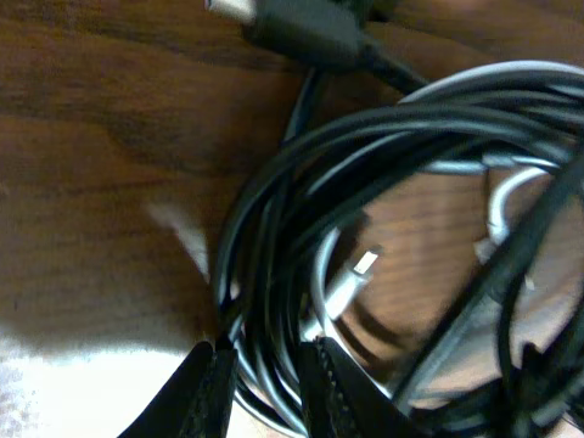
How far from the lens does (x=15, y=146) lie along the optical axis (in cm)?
6.3

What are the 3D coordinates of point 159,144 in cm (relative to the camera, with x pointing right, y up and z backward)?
(-2.5, 1.4, -7.4)

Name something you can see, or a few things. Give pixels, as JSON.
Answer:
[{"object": "cables", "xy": [378, 134]}]

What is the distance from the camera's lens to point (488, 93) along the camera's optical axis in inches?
3.47

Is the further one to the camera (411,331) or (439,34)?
(411,331)

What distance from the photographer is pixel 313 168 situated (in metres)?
0.086

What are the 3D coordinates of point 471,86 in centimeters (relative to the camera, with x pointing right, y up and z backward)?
(3.8, 2.8, -8.7)

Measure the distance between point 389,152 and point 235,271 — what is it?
0.044 meters

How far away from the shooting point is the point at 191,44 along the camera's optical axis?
0.227ft

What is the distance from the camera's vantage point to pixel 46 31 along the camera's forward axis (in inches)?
2.32

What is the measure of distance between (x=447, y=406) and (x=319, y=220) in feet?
0.284

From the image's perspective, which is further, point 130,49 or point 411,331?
point 411,331

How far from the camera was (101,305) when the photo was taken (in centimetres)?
8.1

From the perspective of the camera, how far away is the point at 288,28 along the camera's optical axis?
0.070 metres

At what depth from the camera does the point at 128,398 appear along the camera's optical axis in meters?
0.094

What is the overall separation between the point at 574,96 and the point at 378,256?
2.23 inches

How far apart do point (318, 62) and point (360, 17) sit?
0.013 meters

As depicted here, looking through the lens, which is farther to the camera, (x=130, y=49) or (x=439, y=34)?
(x=439, y=34)
